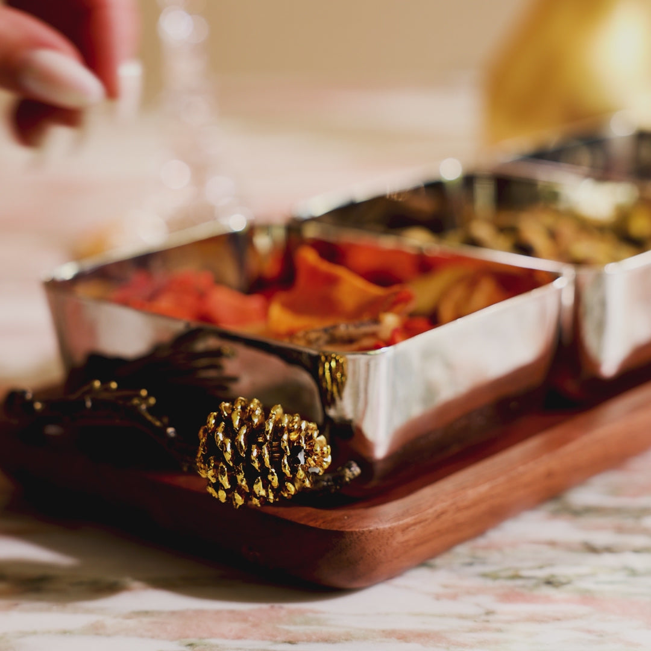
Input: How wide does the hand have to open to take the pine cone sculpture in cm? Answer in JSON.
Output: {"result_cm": 2.3}
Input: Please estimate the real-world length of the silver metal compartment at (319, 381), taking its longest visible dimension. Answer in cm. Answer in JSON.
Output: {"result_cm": 12.2}
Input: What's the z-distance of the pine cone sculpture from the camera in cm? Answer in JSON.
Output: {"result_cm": 36.3}
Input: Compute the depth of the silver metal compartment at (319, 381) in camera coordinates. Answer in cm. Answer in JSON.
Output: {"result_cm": 37.5}
